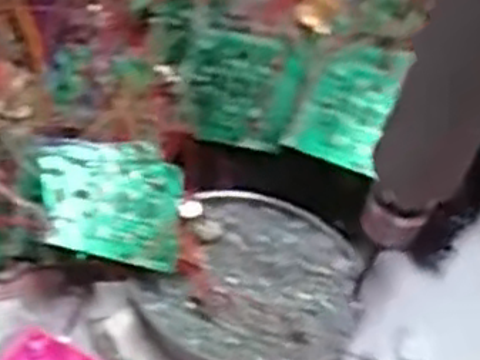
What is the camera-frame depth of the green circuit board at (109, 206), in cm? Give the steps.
Edges: (40, 199), (184, 199)
Actual size parallel to the image plane: about 8.4 cm
Size in pixels = 184 - 40 = 144 px
Focal length: about 930 px
Depth = focal length * actual size / size in pixels = 930 * 8.4 / 144 = 54.2 cm
